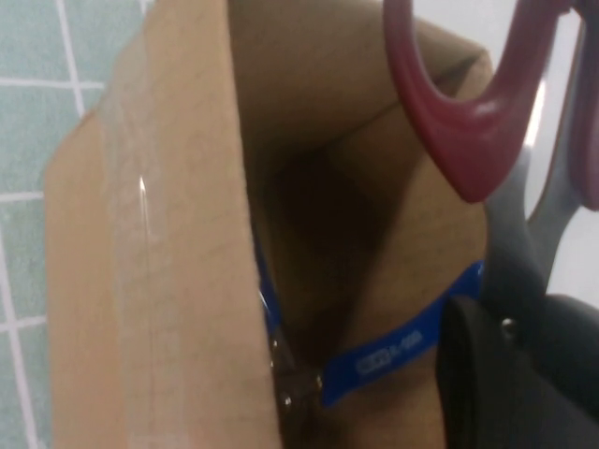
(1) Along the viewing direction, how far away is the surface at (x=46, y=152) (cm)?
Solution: 24.0 cm.
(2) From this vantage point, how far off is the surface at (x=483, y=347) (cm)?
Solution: 9.3 cm.
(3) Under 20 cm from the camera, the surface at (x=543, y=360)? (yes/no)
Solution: Yes.
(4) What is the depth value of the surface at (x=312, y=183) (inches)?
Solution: 10.5 in.
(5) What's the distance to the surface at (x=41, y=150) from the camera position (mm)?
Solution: 239 mm.
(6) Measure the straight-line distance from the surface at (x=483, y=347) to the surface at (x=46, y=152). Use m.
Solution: 0.207 m.
